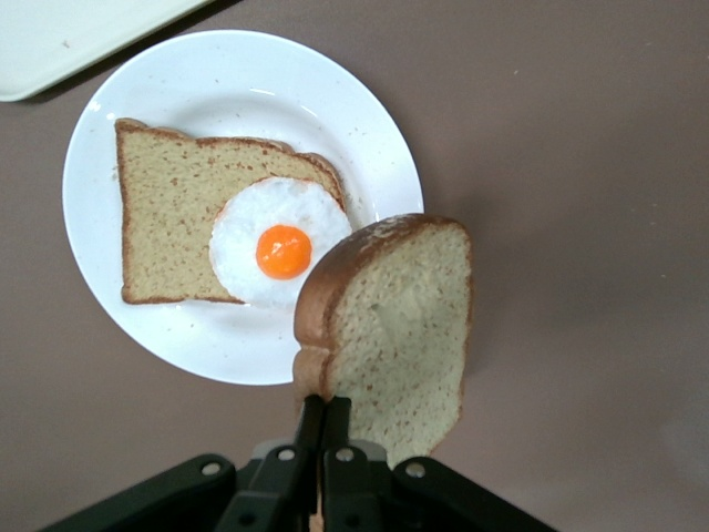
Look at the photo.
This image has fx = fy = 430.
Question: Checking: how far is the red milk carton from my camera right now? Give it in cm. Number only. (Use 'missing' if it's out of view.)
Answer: missing

